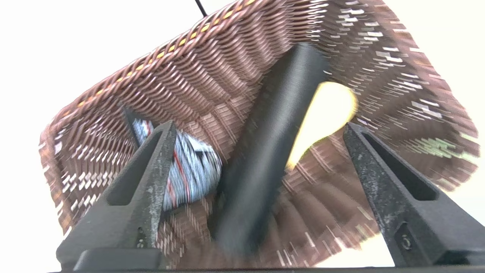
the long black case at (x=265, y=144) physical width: 4.8 cm
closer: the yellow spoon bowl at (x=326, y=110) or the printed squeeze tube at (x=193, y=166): the printed squeeze tube
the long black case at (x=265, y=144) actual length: 18.3 cm
